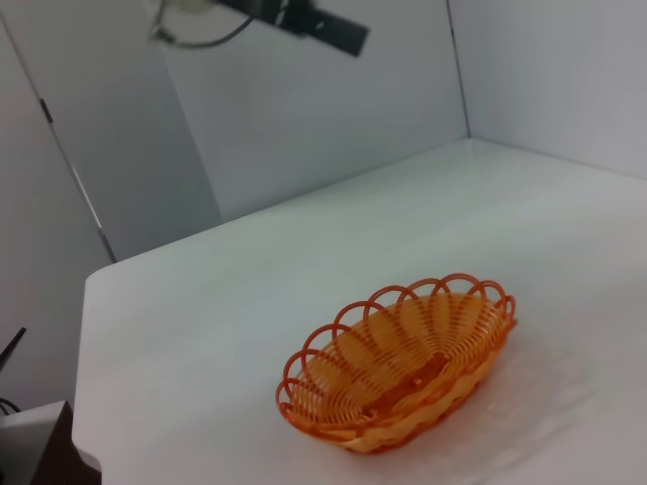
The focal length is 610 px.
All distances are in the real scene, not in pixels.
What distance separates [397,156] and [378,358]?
1.717 feet

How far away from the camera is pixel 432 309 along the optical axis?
456mm

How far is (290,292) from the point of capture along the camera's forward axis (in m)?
0.612

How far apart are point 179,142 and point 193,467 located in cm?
87.6

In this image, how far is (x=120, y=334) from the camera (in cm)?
62.8

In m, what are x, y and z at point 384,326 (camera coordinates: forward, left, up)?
(0.457, -0.041, -0.062)

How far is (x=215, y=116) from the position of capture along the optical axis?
0.840m

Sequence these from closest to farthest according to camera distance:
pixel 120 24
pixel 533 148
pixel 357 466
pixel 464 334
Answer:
pixel 357 466
pixel 464 334
pixel 533 148
pixel 120 24

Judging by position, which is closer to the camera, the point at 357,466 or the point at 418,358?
the point at 357,466

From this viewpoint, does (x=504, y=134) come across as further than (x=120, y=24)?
No

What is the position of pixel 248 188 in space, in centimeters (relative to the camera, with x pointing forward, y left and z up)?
(88.6, 11.9, 8.0)

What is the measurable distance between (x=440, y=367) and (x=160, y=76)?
2.944ft

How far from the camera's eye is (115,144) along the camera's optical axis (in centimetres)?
116.7

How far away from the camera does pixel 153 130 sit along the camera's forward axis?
1.170 metres

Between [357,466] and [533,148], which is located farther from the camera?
[533,148]

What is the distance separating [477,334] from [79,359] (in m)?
0.393

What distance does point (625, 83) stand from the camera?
1.987 ft

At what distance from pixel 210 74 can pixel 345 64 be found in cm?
18.5

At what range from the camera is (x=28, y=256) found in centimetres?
121.7

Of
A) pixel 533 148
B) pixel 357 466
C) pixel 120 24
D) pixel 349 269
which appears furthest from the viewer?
pixel 120 24

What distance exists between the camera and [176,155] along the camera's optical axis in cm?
119.7

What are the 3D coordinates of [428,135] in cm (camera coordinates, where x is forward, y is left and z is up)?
(92.0, -14.7, 16.2)

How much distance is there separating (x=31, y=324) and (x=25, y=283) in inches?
3.65
